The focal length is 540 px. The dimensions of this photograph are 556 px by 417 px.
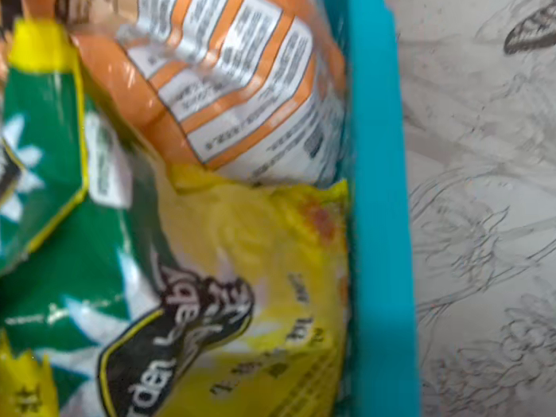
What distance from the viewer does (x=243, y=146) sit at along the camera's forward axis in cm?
17.1

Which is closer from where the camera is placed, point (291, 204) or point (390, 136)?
point (291, 204)

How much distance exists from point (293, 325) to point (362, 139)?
7.7cm

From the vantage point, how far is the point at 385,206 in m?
0.176

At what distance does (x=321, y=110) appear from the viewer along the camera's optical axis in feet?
0.604

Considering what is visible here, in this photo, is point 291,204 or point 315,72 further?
point 315,72

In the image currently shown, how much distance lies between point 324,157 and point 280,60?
0.039 meters

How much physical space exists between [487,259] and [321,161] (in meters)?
0.123

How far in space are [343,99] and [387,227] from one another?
0.056 meters

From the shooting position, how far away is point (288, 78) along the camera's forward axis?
6.72 inches

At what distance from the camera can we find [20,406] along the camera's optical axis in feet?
0.279

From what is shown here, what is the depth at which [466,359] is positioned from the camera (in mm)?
256

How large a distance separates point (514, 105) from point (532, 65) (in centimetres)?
2.8

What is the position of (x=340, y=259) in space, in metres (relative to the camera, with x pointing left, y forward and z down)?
(-0.017, 0.161, 0.013)

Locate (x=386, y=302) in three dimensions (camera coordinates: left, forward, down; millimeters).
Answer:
(-31, 164, 25)

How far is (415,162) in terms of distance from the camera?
0.973 feet

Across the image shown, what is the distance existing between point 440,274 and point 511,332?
0.037 metres

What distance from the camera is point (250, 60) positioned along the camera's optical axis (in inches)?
6.55

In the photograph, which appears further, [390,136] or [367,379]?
[390,136]

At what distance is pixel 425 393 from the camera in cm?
25.3

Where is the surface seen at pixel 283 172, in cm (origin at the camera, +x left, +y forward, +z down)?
(-0.1, 18.2, -1.2)
